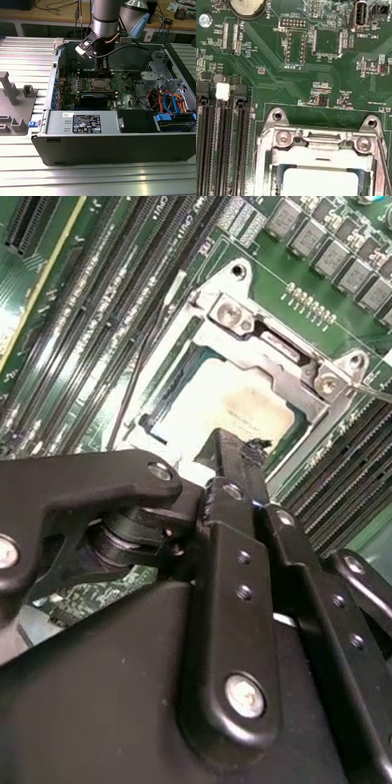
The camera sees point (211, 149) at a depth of 203 millimeters.
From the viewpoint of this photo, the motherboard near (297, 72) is 203 millimeters away.
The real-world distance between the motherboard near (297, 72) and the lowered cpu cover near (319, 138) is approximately 40 millimeters.
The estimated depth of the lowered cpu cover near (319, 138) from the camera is 198 millimeters.
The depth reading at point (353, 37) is 202 millimeters.
